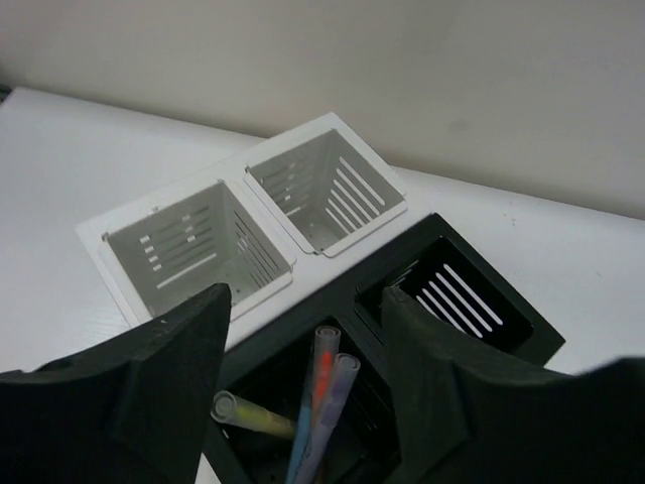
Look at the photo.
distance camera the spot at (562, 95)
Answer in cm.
approximately 35.2 cm
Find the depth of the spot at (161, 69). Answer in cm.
approximately 39.0 cm
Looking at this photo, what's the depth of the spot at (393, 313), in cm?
approximately 12.9 cm
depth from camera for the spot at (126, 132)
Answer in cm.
approximately 42.5 cm
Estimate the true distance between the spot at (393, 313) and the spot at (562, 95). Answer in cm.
approximately 33.7 cm
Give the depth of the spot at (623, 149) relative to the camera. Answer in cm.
approximately 39.1 cm
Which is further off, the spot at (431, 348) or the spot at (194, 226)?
the spot at (194, 226)
